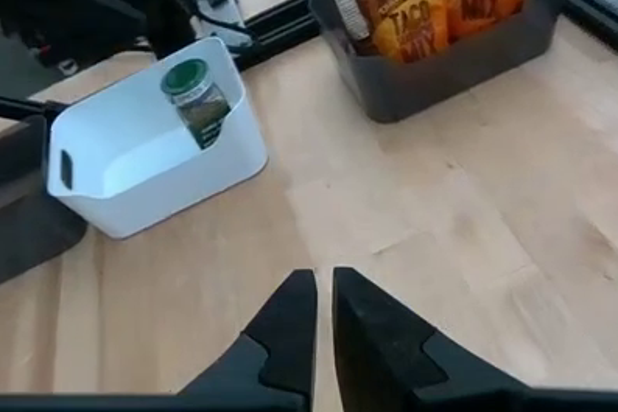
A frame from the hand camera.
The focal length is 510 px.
Seen from the wrist camera, should the robot steer its gripper left or right to retreat from the green-lidded jar? right
Would the green-lidded jar get closer to the centre if the camera's view shifted right? no
